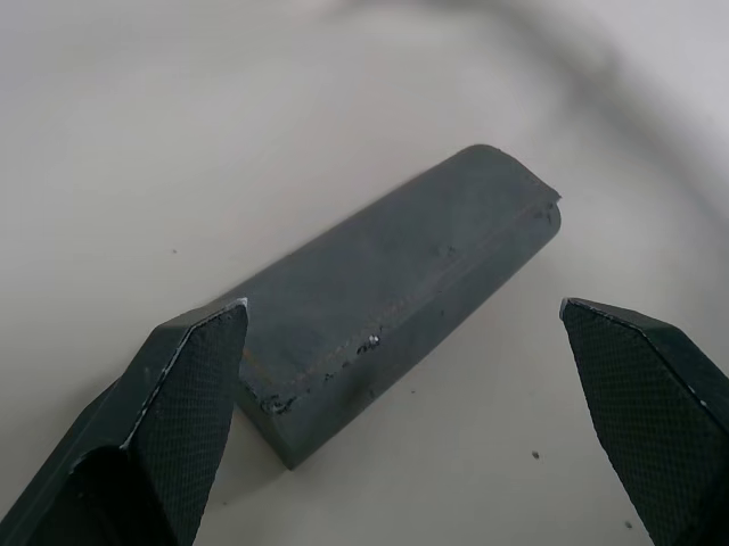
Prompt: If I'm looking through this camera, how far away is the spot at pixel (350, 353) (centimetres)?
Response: Around 12.1cm

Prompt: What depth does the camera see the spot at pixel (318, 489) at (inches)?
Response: Around 5.1in

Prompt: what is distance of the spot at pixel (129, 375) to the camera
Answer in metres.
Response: Around 0.063m

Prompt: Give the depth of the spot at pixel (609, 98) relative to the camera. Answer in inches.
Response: Around 10.5in

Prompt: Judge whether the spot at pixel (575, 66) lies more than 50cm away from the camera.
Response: No

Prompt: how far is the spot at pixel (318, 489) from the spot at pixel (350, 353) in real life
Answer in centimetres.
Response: Around 4.3cm

